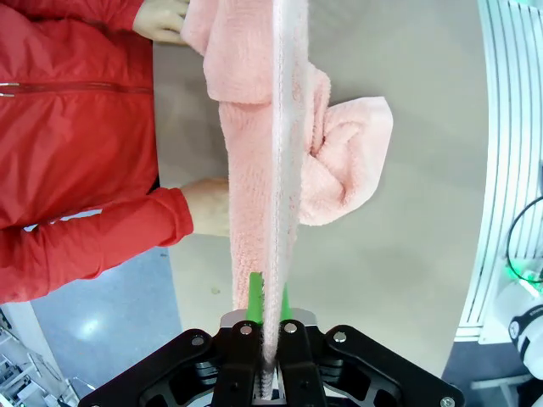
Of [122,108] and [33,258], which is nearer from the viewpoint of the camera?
[33,258]

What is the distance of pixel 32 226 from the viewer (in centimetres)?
37.1

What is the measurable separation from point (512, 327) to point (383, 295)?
1.108ft

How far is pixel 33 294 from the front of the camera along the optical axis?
0.338m

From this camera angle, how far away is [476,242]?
0.449 meters

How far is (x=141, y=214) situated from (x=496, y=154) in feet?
2.240

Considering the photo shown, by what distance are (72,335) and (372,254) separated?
2.942 m

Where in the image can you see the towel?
(277, 177)

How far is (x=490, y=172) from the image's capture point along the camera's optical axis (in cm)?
53.4

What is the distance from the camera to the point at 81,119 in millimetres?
377

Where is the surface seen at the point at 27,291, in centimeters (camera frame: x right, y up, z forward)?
(-34.6, -11.8, 32.8)

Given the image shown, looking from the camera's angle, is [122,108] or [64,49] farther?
[122,108]

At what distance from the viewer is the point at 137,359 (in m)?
2.080

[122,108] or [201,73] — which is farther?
[201,73]

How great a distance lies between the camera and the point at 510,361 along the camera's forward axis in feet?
4.892

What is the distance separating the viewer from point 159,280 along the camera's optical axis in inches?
70.11

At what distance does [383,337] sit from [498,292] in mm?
332

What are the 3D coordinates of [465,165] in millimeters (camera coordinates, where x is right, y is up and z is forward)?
(314, 69, 427)
